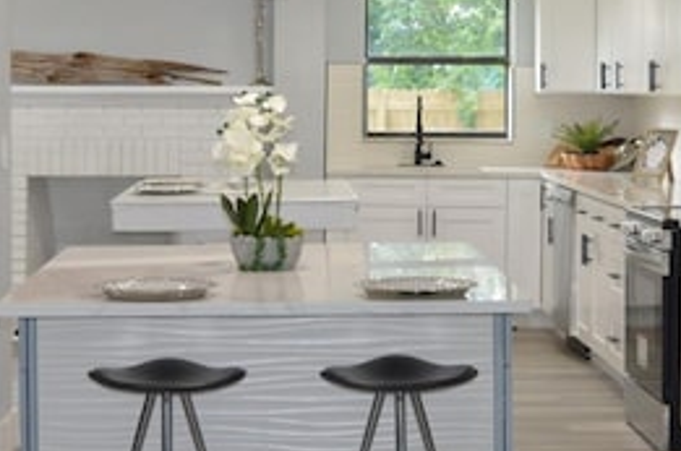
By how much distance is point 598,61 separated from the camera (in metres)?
9.23

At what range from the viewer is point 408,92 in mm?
10297

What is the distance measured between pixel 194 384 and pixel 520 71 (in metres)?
6.80

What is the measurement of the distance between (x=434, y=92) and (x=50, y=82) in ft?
8.04

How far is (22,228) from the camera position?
9166mm

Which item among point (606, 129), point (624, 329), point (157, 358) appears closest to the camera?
point (157, 358)

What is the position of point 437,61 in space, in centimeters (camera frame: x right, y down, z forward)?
(62, -106, 1027)

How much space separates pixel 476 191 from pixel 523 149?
1.05 metres

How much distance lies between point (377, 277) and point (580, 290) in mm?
4059

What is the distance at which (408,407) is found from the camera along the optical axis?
4.24m

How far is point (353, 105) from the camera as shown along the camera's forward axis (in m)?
10.3

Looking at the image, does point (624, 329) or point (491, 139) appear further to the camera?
point (491, 139)

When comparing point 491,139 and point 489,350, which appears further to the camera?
point 491,139

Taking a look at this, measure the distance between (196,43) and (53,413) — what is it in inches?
233

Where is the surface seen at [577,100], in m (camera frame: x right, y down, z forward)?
(1.49, -0.79, 10.03)

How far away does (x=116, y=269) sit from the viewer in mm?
4628

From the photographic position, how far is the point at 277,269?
15.2 ft

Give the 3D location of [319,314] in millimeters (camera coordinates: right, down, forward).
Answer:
(-53, 223, 4066)

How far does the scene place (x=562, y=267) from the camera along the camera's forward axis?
8.73 m

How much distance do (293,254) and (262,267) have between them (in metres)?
0.12

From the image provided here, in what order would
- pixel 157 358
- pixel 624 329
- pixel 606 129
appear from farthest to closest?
pixel 606 129, pixel 624 329, pixel 157 358

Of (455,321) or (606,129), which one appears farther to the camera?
(606,129)

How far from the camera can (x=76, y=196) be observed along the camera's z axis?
9.60 meters
